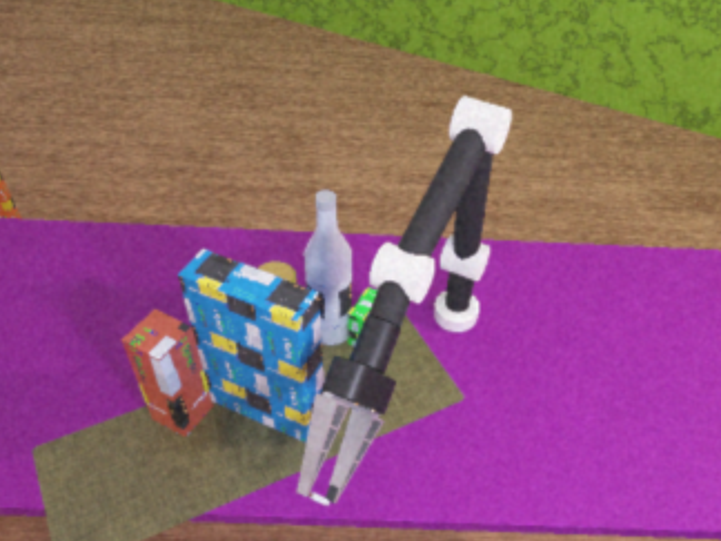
> Which is the far one, the point at (477, 246) or the point at (248, 339)?
the point at (477, 246)
> What's the camera depth reading for the box at (170, 370)?
around 98.1 centimetres
> What's the as-the-crow-flies distance from the point at (248, 399) to the box at (170, 370)?
around 14.4 centimetres
> Which one is less deep in the scene, the point at (274, 426) or the point at (370, 346)?
the point at (370, 346)
> The bottle at (330, 270) is how far from the camera?
around 109.3 centimetres
> What is the distance between the camera and the point at (248, 399)?
around 107.2 centimetres
